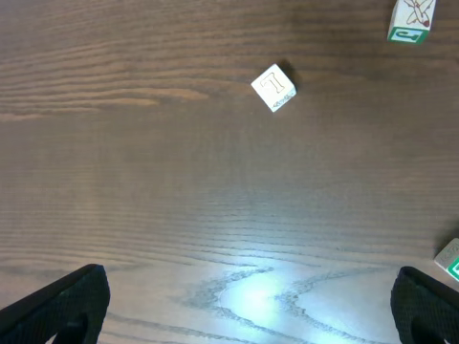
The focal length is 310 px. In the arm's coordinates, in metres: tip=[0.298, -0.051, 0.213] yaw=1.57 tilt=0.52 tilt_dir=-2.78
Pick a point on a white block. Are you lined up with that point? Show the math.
White block: pixel (407, 19)
Spot straight below the gripper: (290, 212)
Offset right in the picture ≈ 0.102 m
Offset up in the picture ≈ 0.170 m
Picture right, in the arm's axes = (cos(yaw), sin(yaw)) = (cos(1.57), sin(1.57)) = (0.001, 1.000)
Picture up, in the arm's axes = (-sin(yaw), cos(yaw)) = (-1.000, 0.001)
Move = offset right * picture right + offset up * picture up = 0.102 * (0.001, 1.000) + 0.170 * (-1.000, 0.001) = (-0.170, 0.102) m
New position = tip + move = (0.298, -0.051) + (-0.170, 0.102) = (0.128, 0.051) m
Distance to move = sqrt((-0.170)^2 + 0.102^2) = 0.198 m
Lined up (within 0.02 m)? 0.198 >= 0.02, so no
